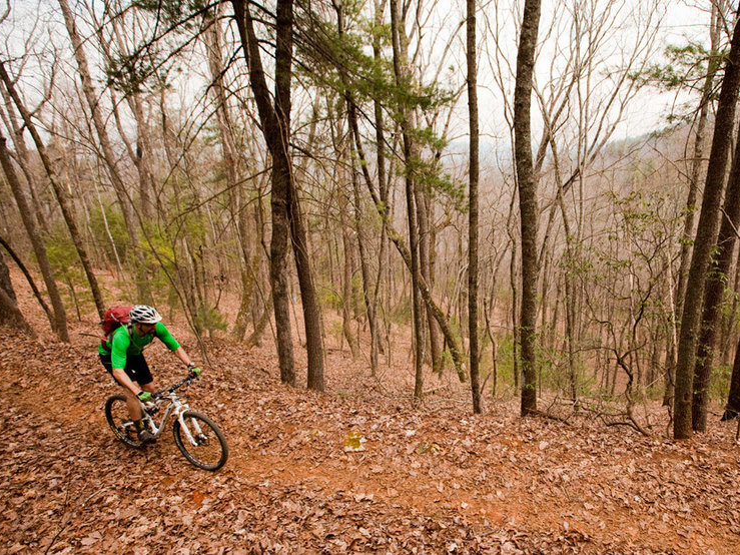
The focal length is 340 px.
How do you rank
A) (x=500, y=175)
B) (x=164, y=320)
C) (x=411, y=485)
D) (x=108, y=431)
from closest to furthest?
(x=411, y=485), (x=108, y=431), (x=164, y=320), (x=500, y=175)

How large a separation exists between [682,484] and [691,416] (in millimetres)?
1870

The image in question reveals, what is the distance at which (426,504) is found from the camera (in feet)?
13.1

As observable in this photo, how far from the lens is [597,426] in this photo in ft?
21.6

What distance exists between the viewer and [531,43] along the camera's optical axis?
205 inches

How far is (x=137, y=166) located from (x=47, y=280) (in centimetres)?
603

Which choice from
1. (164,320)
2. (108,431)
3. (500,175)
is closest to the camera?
(108,431)

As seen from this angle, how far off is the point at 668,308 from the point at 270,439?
393 inches

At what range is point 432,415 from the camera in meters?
6.31

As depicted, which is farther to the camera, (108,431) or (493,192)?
(493,192)

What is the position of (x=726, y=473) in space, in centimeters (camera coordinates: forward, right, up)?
(455, 479, -263)

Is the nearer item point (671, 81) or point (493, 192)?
point (671, 81)

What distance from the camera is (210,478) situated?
420cm

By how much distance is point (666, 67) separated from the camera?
594 cm

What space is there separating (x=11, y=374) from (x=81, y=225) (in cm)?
2726

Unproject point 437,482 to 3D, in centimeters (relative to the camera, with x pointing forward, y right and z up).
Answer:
(438, 87, -265)

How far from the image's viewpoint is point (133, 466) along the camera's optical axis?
14.3ft

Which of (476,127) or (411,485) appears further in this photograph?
(476,127)

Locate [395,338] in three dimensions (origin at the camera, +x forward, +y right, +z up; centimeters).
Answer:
(2183, 160, -390)

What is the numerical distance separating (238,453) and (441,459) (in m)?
2.89

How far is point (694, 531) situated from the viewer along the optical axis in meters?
3.67

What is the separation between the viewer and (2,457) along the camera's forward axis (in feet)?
13.8

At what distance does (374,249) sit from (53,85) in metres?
11.4
